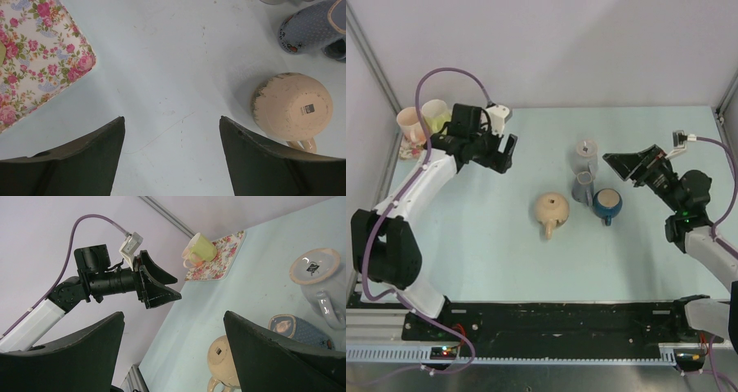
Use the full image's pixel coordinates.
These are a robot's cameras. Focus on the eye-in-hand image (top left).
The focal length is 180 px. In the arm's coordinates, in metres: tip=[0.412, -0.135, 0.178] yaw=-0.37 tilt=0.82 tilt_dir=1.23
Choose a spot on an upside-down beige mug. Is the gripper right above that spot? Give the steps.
Upside-down beige mug: at (292, 106)
Going straight down, the gripper lands at: (176, 104)
Gap right in the picture ≈ 0.150 m
Gap up in the picture ≈ 0.005 m
Picture right, in the arm's axes = (cos(yaw), sin(yaw)) = (cos(-0.37), sin(-0.37)) = (0.932, -0.362)
Picture up, in the arm's axes = (-sin(yaw), cos(yaw)) = (0.362, 0.932)
Move = gap right × picture right + gap up × picture up = 0.150 × (0.932, -0.362) + 0.005 × (0.362, 0.932) = (0.142, -0.050) m
Target = tip + move = (0.412, -0.135) + (0.142, -0.050) = (0.554, -0.185) m
Distance to move = √(0.142² + (-0.050)²) = 0.151 m
Lined up (within 0.02 m)? 0.151 ≥ 0.02, so no
